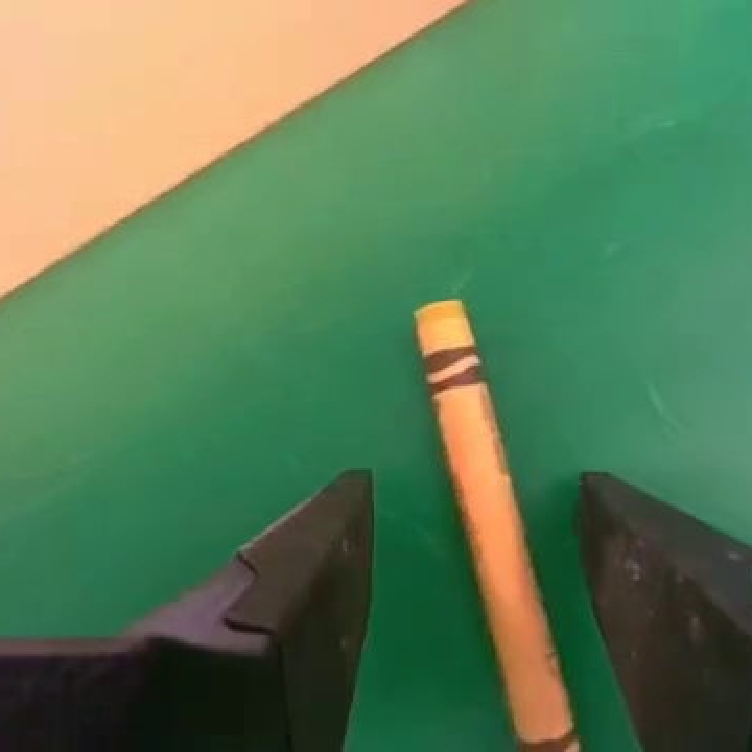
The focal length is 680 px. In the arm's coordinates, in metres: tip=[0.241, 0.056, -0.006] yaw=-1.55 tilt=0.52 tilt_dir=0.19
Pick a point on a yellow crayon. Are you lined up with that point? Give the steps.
Yellow crayon: at (485, 502)
Spot straight below the gripper: (480, 500)
Offset right in the image: about 0.001 m
Offset up in the image: about 0.000 m
Image right, in the arm's axes = (cos(yaw), sin(yaw)) = (cos(-1.55), sin(-1.55)) = (0.021, -1.000)
Image up, in the arm's axes = (-sin(yaw), cos(yaw)) = (1.000, 0.021)
Move = offset right * image right + offset up * image up = 0.001 * (0.021, -1.000) + 0.000 * (1.000, 0.021) = (0.000, -0.001) m
New position = tip + move = (0.241, 0.056) + (0.000, -0.001) = (0.241, 0.055) m
Length of the move = sqrt(0.000^2 + (-0.001)^2) = 0.001 m
Lined up (within 0.02 m)? 0.001 < 0.02, so yes
